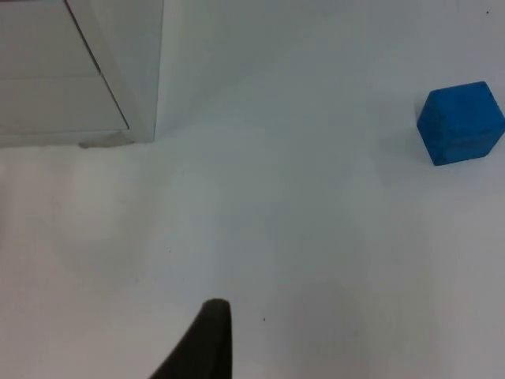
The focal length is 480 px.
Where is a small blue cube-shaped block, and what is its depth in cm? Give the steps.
Location: (459, 123)
Endpoints: (453, 86), (468, 159)
Apparent size = √((468 - 453)² + (159 - 86)²) = 75 px
Physical size ≈ 6.8 cm
Distance from the camera = focal length · physical size / apparent size = 480 · 6.8 / 75 = 43.5 cm
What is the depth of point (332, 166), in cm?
44.9
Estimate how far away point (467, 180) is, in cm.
43.6
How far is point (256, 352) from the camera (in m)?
0.38
